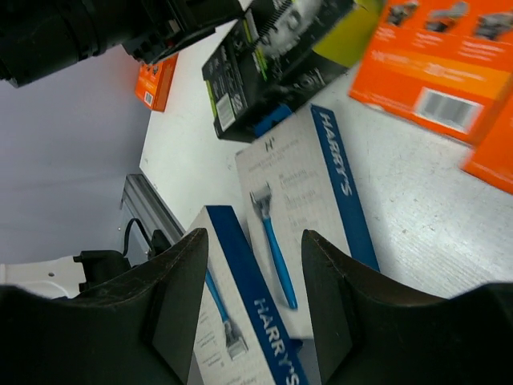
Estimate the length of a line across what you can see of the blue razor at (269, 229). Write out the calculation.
Real span ~ 9.8 cm
Opposite edges: (260, 189), (285, 298)
Span in the image = sqrt((285 - 260)**2 + (298 - 189)**2) = 112 px
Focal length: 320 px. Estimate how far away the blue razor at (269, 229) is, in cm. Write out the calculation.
Depth = focal length * real span / span in the image = 320 * 9.8 / 112 = 28.0 cm
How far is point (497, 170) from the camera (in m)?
0.177
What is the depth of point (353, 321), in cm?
6.8
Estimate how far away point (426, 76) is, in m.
0.202
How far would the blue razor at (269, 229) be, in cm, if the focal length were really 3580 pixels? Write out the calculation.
Depth = focal length * real span / span in the image = 3580 * 9.8 / 112 = 313.2 cm
